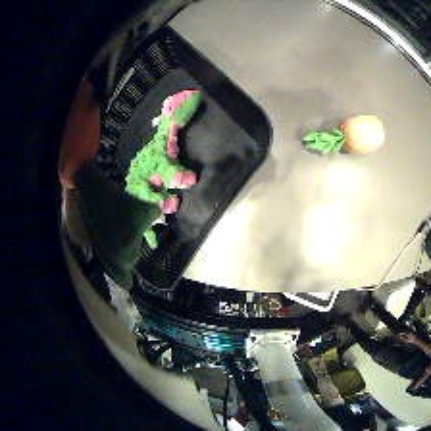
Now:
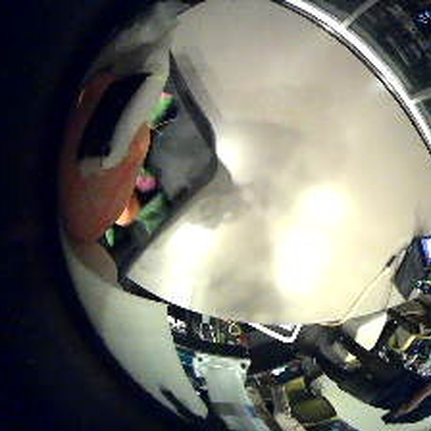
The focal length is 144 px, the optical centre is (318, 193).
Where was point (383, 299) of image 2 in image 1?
[415, 264]
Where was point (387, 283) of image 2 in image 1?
[418, 249]
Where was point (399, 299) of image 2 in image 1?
[428, 265]
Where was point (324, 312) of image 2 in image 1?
[359, 279]
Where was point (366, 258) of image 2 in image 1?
[397, 224]
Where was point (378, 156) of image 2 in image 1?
[402, 121]
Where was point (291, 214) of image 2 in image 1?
[325, 185]
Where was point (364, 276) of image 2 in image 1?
[396, 242]
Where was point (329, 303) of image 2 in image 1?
[364, 269]
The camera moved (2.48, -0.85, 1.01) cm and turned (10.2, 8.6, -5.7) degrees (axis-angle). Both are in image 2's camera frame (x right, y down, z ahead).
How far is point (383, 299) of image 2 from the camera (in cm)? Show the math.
Same point in image 1: (415, 264)
Lens distortion: too large to triangulate
Depth ≈ 53.0 cm
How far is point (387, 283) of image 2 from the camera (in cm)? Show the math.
Same point in image 1: (418, 249)
Lens distortion: too large to triangulate
Depth ≈ 53.5 cm
